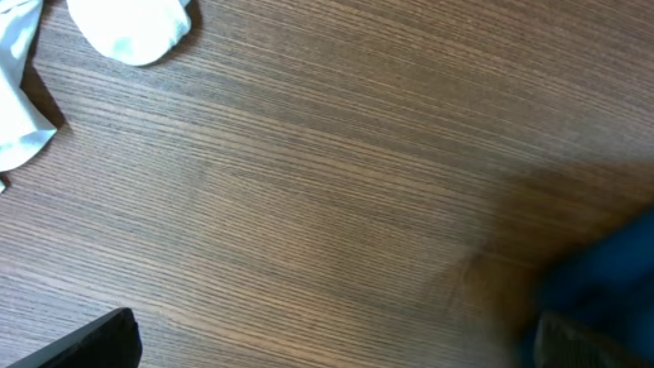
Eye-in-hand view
* **range to the spot at (319, 287) (centimeters):** 24.4
* **the spot at (316, 282) camera range (centimeters):** 24.4
* **d(the spot at (643, 206), the spot at (110, 295)) (centimeters):** 32.6
* **the spot at (110, 295) depth estimate (centimeters):** 23.8
* **the spot at (643, 206) depth (centimeters):** 24.8
* **the spot at (434, 139) range from camera (centimeters):** 23.3
* **distance between the spot at (434, 139) and the spot at (576, 219) (centimeters):** 10.4
* **foreground pick, the spot at (576, 219) vs the spot at (13, 76):** spot at (13, 76)
